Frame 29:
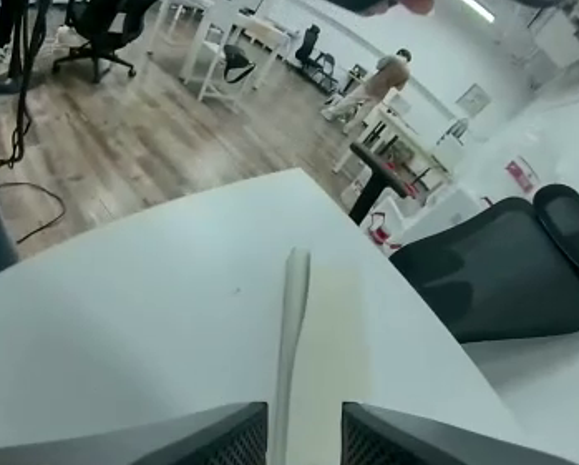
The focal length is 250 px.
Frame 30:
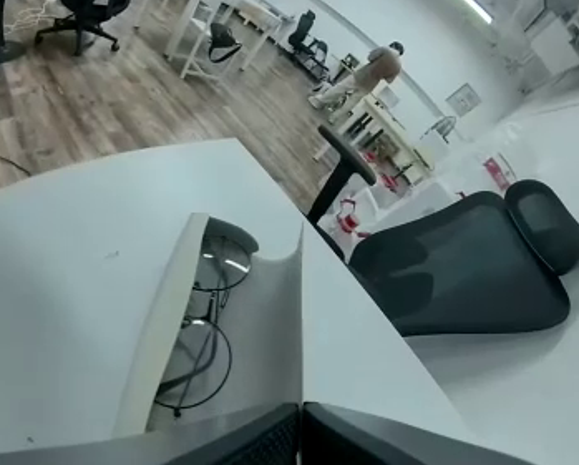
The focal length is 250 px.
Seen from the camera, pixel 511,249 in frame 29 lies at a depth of 0.56 m.
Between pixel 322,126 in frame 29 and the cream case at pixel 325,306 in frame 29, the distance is 3.61 m.
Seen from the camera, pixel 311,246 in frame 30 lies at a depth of 0.28 m.
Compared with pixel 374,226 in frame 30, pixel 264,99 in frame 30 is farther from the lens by 1.49 m.
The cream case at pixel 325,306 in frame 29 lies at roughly 0.20 m from the camera.
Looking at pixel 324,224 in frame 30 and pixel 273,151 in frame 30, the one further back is pixel 273,151 in frame 30.
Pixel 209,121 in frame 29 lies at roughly 1.98 m from the camera.
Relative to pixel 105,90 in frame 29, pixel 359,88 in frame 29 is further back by 2.09 m.
